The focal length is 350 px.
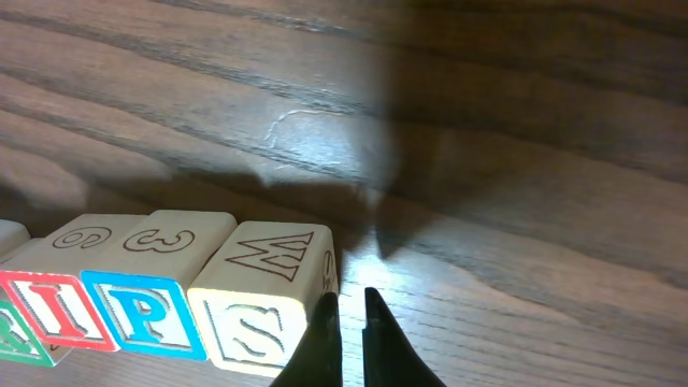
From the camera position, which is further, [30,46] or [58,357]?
[58,357]

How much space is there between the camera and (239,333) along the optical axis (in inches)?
3.52

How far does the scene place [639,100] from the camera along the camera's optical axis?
7.3cm

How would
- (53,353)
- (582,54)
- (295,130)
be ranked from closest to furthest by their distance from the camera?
1. (582,54)
2. (295,130)
3. (53,353)

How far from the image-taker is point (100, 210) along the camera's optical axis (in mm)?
119

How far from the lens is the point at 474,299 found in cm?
10.5

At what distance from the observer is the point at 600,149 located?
79 mm

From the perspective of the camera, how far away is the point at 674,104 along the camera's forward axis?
0.072m

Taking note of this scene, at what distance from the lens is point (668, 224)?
8.3cm

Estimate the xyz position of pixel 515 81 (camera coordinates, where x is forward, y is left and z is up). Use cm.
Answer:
(7.6, -3.8, 2.4)

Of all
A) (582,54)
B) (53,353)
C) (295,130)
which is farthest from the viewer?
(53,353)

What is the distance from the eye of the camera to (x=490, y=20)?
0.234ft

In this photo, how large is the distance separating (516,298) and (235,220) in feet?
0.286

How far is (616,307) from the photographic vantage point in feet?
0.317

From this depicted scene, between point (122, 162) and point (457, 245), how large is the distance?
0.341 feet

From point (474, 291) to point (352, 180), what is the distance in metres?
0.050

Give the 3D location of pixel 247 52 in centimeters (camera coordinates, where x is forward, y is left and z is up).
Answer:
(8.4, 2.2, 3.4)

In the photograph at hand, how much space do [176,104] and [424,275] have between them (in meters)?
0.086

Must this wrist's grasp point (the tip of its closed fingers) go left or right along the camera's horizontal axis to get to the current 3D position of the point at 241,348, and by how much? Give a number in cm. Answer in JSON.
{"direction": "left", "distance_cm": 2.6}

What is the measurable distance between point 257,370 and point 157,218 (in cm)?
5.5

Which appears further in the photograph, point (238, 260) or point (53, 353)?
point (53, 353)

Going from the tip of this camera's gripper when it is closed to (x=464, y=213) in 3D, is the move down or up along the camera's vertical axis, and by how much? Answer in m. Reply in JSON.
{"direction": "up", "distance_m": 0.029}

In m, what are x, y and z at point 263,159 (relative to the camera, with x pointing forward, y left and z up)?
(0.097, 0.021, 0.009)

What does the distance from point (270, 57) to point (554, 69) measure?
63 millimetres

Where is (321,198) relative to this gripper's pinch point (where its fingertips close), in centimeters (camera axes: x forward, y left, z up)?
(0.4, 0.5, 3.3)

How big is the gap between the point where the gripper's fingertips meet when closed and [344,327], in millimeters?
30

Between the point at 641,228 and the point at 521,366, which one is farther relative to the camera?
the point at 521,366
